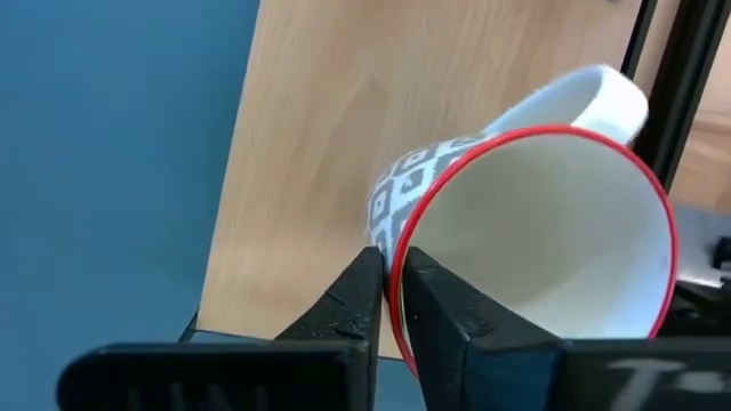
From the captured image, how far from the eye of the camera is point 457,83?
0.643 feet

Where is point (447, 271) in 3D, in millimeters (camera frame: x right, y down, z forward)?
(20, 15, 87)

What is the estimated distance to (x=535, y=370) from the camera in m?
0.04

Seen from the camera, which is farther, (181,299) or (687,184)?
(687,184)

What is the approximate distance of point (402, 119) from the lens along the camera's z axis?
0.20m

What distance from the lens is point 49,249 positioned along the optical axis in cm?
22.6

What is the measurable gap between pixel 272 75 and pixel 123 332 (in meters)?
0.19

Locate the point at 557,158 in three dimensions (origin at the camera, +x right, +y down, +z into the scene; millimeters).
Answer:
(60, -15, 115)

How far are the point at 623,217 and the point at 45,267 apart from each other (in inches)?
11.84

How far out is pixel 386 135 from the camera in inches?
7.70

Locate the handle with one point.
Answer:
(599,98)

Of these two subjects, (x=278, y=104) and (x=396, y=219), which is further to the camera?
(x=278, y=104)

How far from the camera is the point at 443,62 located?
0.19 meters

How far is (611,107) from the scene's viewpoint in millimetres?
108

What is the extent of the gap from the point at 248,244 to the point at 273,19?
0.372 ft

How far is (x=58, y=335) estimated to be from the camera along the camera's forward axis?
0.768 feet

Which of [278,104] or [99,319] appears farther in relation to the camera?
[99,319]

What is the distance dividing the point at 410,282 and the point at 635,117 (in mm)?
85
